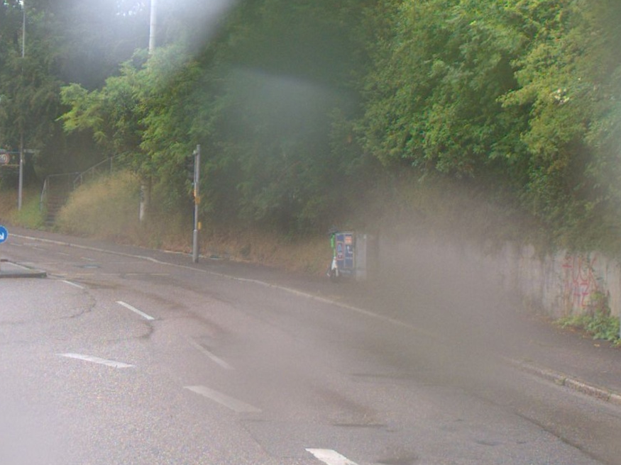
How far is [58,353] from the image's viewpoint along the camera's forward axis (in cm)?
1349

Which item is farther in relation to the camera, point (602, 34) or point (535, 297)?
point (535, 297)

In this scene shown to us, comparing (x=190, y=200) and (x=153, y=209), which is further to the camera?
(x=153, y=209)

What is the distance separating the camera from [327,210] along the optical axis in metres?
31.5

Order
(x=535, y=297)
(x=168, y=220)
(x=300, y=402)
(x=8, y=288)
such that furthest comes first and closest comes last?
(x=168, y=220)
(x=8, y=288)
(x=535, y=297)
(x=300, y=402)

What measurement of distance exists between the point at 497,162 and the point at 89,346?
9.02m

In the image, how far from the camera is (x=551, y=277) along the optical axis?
1912cm

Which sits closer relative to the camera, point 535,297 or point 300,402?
point 300,402

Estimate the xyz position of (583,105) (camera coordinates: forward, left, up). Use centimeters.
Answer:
(1716, -392, 176)

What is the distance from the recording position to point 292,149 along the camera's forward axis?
2817 centimetres

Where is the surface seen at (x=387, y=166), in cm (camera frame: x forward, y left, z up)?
(2489, -164, 135)

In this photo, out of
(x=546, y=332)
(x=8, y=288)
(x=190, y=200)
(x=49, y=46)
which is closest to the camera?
(x=546, y=332)

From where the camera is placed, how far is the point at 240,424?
927 cm

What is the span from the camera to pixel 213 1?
1399 inches

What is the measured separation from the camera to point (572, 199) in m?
18.3

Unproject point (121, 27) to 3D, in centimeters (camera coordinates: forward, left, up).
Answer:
(5384, 895, 928)

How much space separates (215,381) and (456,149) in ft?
31.0

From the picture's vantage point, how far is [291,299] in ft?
75.1

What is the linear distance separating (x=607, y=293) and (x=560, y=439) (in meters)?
8.22

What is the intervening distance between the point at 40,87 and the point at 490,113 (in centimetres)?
3379

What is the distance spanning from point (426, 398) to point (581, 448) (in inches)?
90.1

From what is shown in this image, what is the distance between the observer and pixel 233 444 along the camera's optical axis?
8.40m

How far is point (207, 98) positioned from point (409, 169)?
40.4ft
